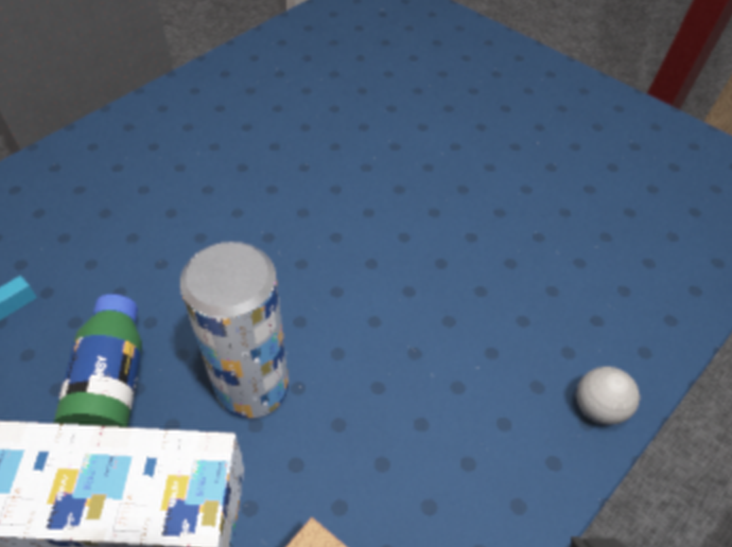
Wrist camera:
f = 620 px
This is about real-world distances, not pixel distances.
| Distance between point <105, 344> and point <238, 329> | 5 inches |
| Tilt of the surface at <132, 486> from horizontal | 0 degrees |
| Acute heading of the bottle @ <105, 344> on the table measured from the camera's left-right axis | 87 degrees |
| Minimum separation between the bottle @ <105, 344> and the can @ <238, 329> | 2 inches |
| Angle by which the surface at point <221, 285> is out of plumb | 90 degrees |
